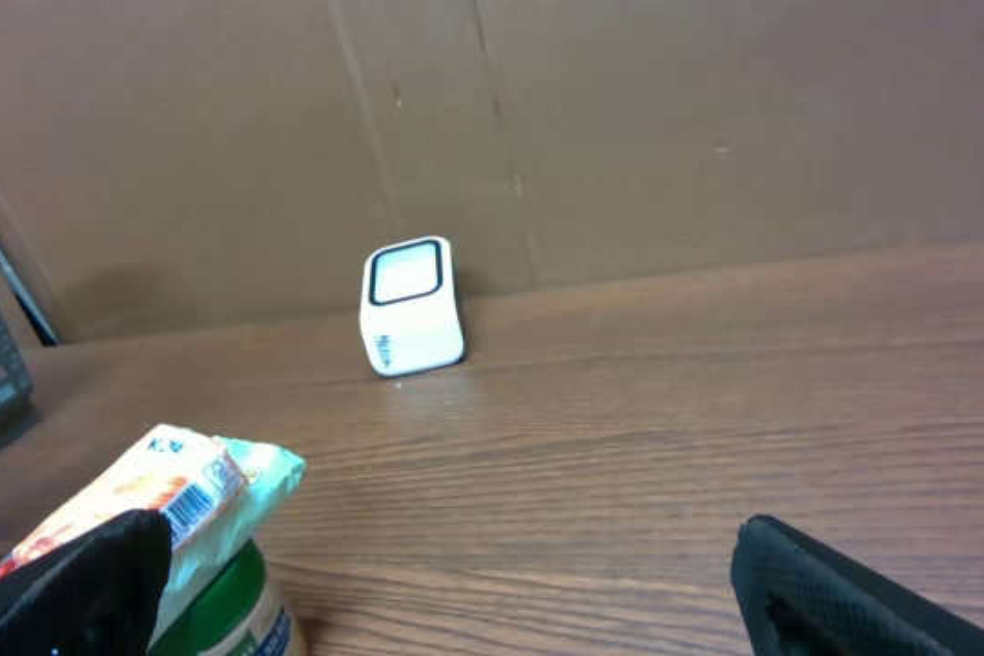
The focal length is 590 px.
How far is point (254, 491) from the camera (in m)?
0.27
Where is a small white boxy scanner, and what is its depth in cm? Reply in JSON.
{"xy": [409, 317], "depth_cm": 53.1}
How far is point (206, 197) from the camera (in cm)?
73.9
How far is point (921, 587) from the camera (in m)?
0.26
